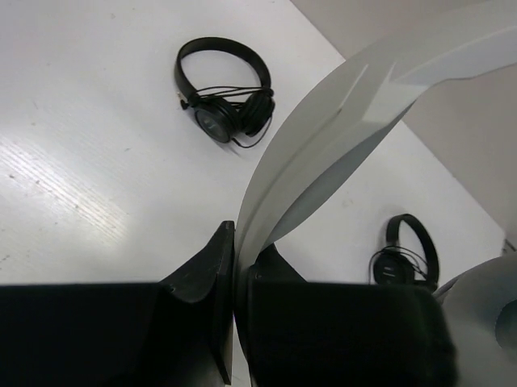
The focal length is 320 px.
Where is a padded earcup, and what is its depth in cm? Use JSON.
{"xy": [255, 112], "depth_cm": 45.2}
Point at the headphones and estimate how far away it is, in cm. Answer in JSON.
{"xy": [223, 118], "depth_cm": 43.3}
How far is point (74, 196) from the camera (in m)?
0.389
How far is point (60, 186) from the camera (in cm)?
38.3
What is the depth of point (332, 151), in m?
0.077
